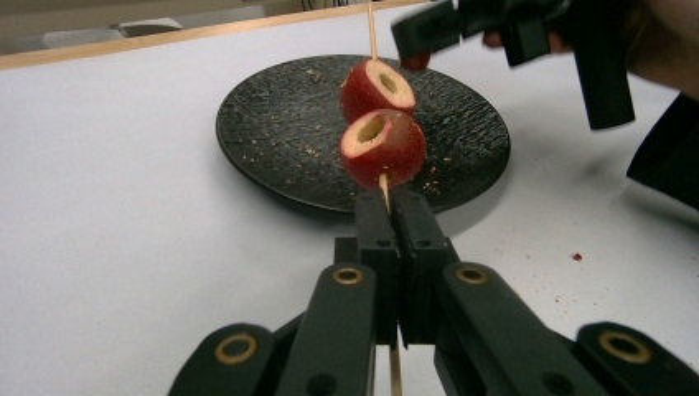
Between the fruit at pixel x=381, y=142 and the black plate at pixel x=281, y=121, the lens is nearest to the fruit.
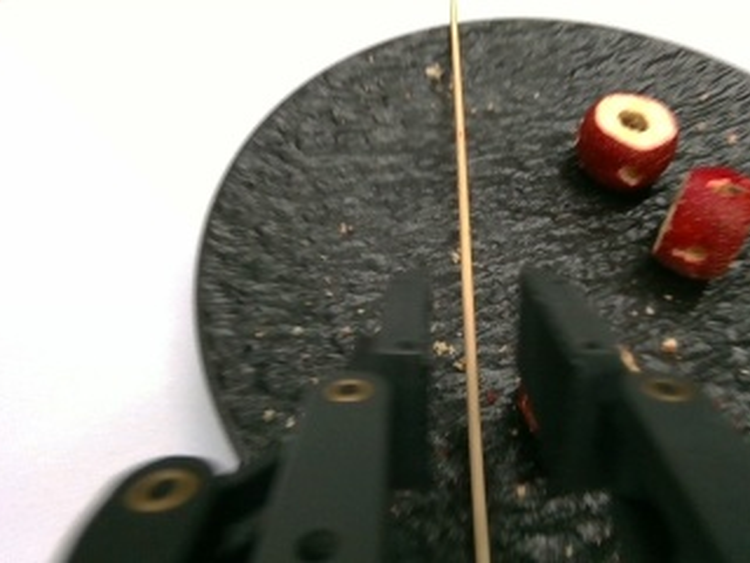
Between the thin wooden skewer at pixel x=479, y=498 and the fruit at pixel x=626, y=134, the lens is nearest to the thin wooden skewer.
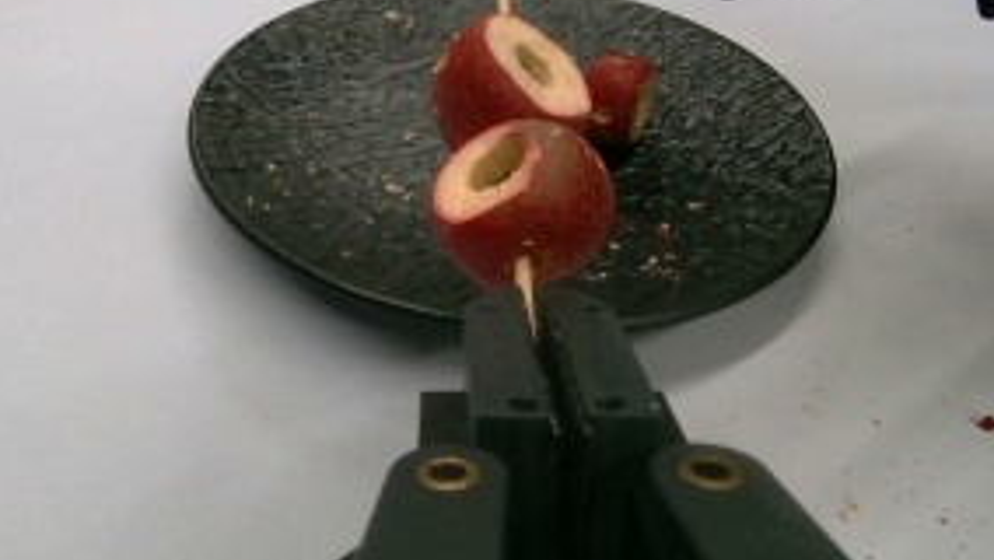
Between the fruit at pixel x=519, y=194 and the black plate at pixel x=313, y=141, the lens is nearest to the fruit.
